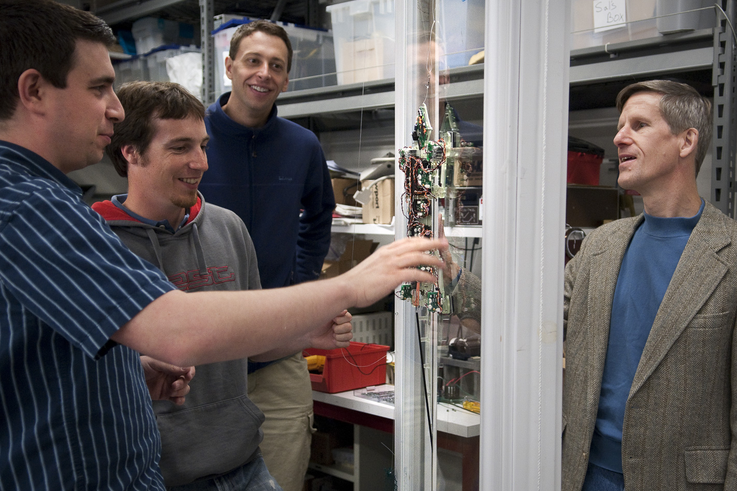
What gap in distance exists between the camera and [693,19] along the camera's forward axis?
4.91 feet

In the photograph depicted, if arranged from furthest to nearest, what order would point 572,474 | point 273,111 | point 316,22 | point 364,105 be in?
point 316,22 > point 364,105 > point 273,111 > point 572,474

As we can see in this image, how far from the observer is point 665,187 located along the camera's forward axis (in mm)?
1169

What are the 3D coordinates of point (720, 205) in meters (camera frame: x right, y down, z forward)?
(0.84, -0.10, 1.45)

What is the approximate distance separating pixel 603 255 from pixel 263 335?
797mm

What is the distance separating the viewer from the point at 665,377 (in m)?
1.04

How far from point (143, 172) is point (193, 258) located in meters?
0.19

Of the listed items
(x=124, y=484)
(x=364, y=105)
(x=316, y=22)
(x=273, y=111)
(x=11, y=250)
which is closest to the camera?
(x=11, y=250)

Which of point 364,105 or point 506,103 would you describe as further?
point 364,105

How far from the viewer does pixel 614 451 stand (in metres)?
1.08

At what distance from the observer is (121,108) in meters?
0.82

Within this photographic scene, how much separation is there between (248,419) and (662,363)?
74 cm

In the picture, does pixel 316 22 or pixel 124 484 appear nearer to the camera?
pixel 124 484

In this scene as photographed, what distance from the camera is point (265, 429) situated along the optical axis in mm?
1680

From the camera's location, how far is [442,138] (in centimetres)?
83

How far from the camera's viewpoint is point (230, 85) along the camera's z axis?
103 inches

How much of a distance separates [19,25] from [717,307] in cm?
109

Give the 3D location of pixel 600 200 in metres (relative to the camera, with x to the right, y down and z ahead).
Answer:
(0.73, -0.14, 1.91)

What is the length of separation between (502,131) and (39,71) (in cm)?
52

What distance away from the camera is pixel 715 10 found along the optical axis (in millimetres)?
1494

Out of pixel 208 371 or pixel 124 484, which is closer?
pixel 124 484

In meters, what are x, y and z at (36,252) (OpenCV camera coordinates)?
(-0.33, 0.01, 0.61)

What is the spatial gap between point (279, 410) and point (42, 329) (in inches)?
43.6
